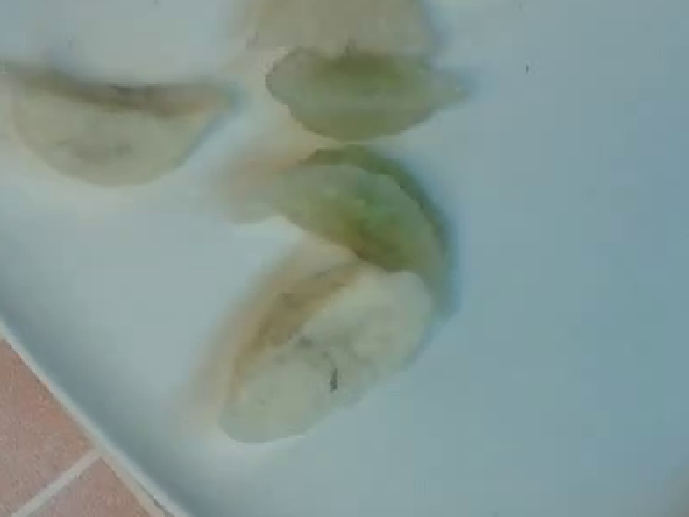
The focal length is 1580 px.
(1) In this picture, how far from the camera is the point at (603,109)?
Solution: About 431 millimetres
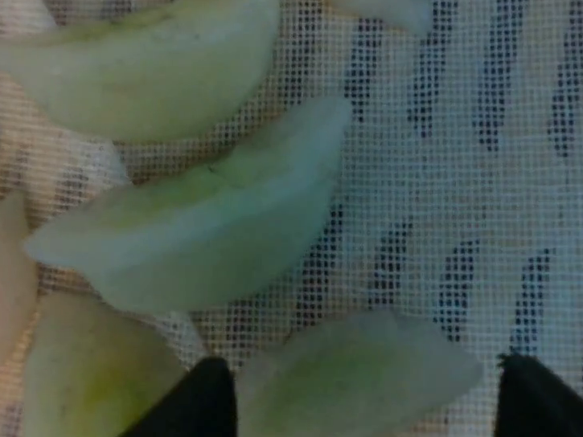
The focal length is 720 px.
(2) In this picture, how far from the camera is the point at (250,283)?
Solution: About 141 millimetres
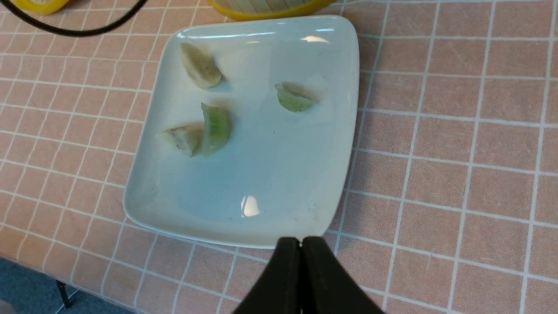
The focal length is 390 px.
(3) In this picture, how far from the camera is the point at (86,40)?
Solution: About 552 millimetres
